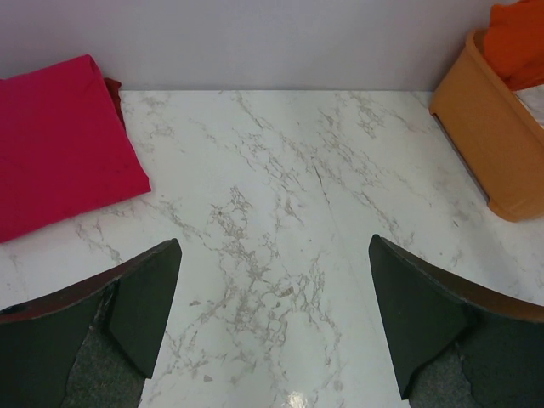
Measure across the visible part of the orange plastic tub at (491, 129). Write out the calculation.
Real span ~ 15.0 cm
Edge pixels: (460, 151), (527, 111)
Span in the image = sqrt((527 - 460)**2 + (151 - 111)**2) = 78 px
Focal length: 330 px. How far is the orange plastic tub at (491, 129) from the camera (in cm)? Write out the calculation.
Distance = focal length * real span / span in the image = 330 * 15.0 / 78 = 63.5 cm
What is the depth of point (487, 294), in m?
0.084
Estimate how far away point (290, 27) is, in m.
0.558
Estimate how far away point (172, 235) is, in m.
0.474
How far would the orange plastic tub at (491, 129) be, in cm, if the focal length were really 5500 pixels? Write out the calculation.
Distance = focal length * real span / span in the image = 5500 * 15.0 / 78 = 1057.7 cm
